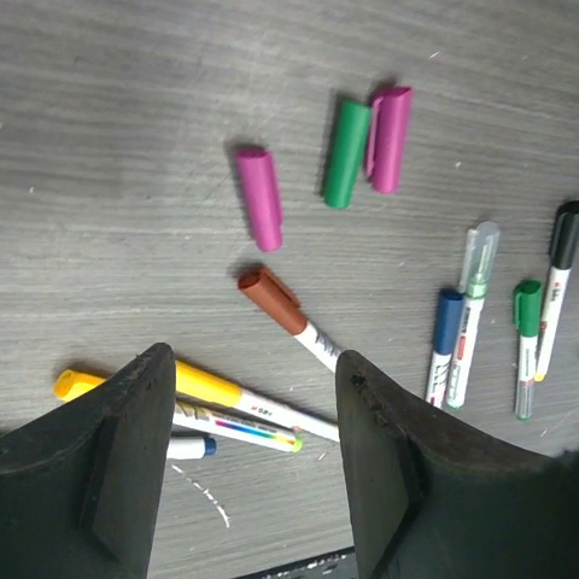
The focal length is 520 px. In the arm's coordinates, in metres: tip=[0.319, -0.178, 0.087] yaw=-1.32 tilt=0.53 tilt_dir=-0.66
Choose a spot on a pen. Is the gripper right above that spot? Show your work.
Pen: at (568, 222)
Where the gripper would land: (179, 251)
Error right in the image ≈ 0.212 m
Error up in the image ≈ -0.021 m (as if seen from straight overhead; perspective puts the point's pixel above the landing spot)
Image right, in the arm's axes = (cos(yaw), sin(yaw)) = (cos(-1.32), sin(-1.32)) = (0.248, -0.969)
Image up, in the arm's axes = (-sin(yaw), cos(yaw)) = (0.969, 0.248)
Move = error right · image right + error up · image up = 0.212 · (0.248, -0.969) + (-0.021) · (0.969, 0.248) = (0.032, -0.211) m
Goal = tip + move = (0.319, -0.178) + (0.032, -0.211) = (0.351, -0.389) m
Distance to move = √(0.032² + (-0.211)²) = 0.213 m
Lined up (within 0.02 m)? 0.213 ≥ 0.02, so no
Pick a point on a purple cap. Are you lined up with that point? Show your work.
Purple cap: at (391, 101)
Where the gripper would land: (179, 251)
Error right in the image ≈ 0.082 m
Error up in the image ≈ 0.052 m
Image right, in the arm's axes = (cos(yaw), sin(yaw)) = (cos(-1.32), sin(-1.32)) = (0.248, -0.969)
Image up, in the arm's axes = (-sin(yaw), cos(yaw)) = (0.969, 0.248)
Move = error right · image right + error up · image up = 0.082 · (0.248, -0.969) + 0.052 · (0.969, 0.248) = (0.071, -0.067) m
Goal = tip + move = (0.319, -0.178) + (0.071, -0.067) = (0.390, -0.245) m
Distance to move = √(0.071² + (-0.067)²) = 0.098 m
Lined up (within 0.02 m)? 0.098 ≥ 0.02, so no
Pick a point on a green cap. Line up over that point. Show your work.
Green cap: at (356, 113)
Where the gripper would land: (179, 251)
Error right in the image ≈ 0.066 m
Error up in the image ≈ 0.049 m
Image right, in the arm's axes = (cos(yaw), sin(yaw)) = (cos(-1.32), sin(-1.32)) = (0.248, -0.969)
Image up, in the arm's axes = (-sin(yaw), cos(yaw)) = (0.969, 0.248)
Move = error right · image right + error up · image up = 0.066 · (0.248, -0.969) + 0.049 · (0.969, 0.248) = (0.064, -0.052) m
Goal = tip + move = (0.319, -0.178) + (0.064, -0.052) = (0.383, -0.230) m
Distance to move = √(0.064² + (-0.052)²) = 0.082 m
Lined up already (within 0.02 m)? 0.082 ≥ 0.02, so no
